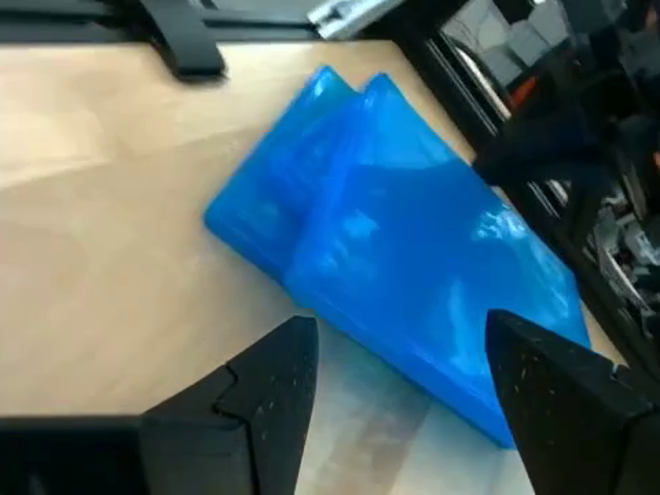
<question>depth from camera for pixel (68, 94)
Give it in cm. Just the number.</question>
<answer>14.6</answer>
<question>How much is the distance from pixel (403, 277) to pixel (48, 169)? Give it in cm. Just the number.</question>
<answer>11.5</answer>
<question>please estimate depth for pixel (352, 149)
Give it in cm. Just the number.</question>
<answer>18.0</answer>
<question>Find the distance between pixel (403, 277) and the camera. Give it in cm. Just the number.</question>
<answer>16.2</answer>
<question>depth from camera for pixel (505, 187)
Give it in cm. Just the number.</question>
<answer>36.9</answer>
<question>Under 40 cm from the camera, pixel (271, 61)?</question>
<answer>Yes</answer>
